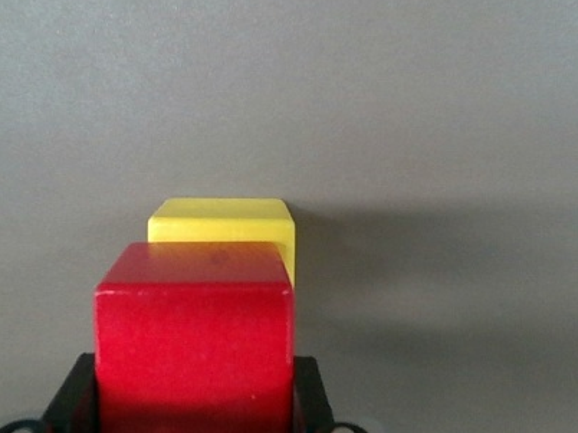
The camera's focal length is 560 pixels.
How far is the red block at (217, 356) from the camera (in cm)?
14.1
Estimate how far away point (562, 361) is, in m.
0.236
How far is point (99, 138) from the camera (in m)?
0.229
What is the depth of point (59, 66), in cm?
22.5
